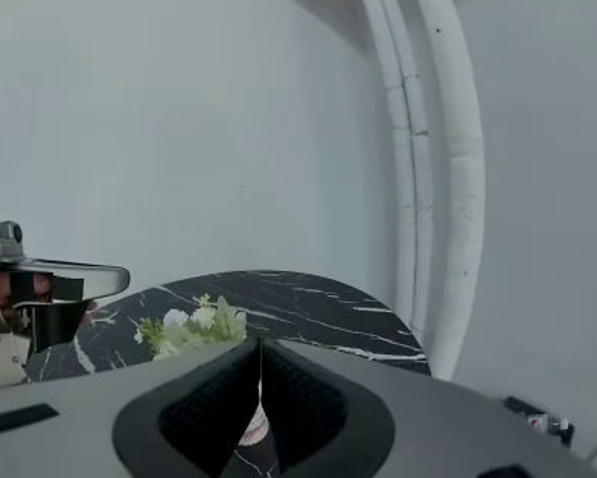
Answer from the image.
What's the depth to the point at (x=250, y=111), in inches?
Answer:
28 in
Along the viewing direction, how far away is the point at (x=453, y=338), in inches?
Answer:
23 in
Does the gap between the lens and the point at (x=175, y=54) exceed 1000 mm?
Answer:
No
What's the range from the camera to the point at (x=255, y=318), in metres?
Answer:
0.47 m
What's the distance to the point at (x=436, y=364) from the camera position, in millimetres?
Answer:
629 mm
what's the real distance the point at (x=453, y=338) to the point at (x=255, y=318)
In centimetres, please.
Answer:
55 cm
